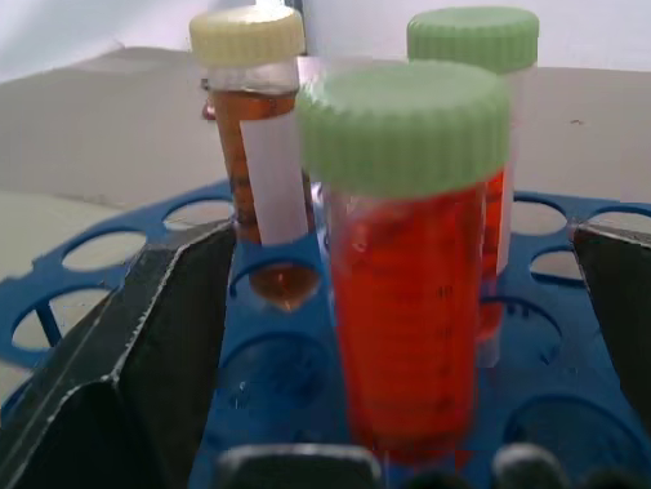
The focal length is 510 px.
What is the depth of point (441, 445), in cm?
10.3
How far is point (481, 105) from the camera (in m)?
0.079
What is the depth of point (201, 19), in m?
0.158
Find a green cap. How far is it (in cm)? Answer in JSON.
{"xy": [419, 129], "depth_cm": 7.4}
